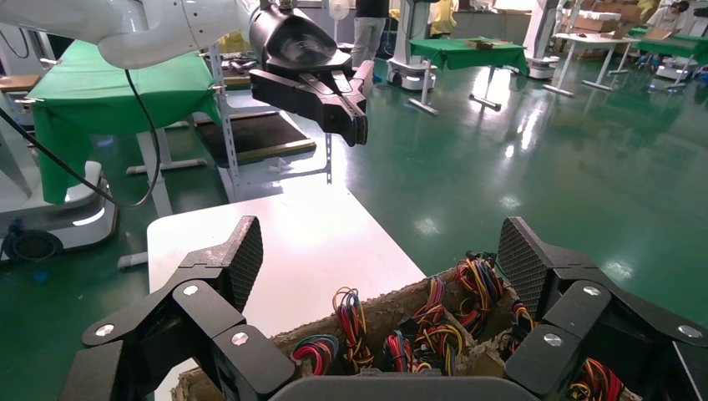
the surface at x=590, y=91 depth from viewpoint: 15ft.
the surface at x=49, y=114 range from camera: 4ft.
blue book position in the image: Not found.
box pixel: x=376, y=313
